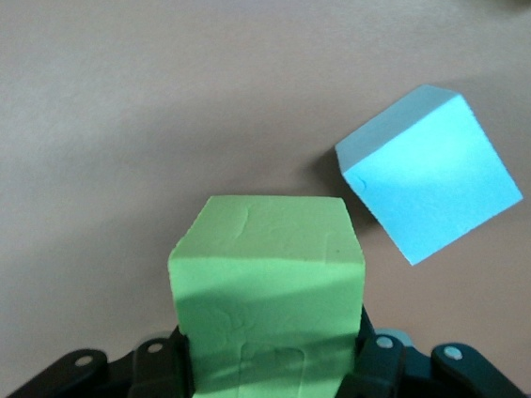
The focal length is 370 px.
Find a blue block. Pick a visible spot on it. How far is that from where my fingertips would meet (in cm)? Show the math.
Where the fingertips would meet: at (279, 306), depth ≈ 16.4 cm
Blue block: at (428, 174), depth ≈ 16.1 cm
Forward = object depth − fingertip depth = 16.1 − 16.4 = -0.3 cm
Right of the fingertips ≈ 6.6 cm
Down from the fingertips ≈ -6.0 cm
Total distance = √(forward² + right² + down²) = √((-0.3)² + 6.6² + (-6.0)²) = 8.9 cm
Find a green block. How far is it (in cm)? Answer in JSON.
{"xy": [268, 267], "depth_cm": 10.6}
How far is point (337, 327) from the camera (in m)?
0.113
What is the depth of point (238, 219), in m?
0.133
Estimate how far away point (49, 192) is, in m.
0.233
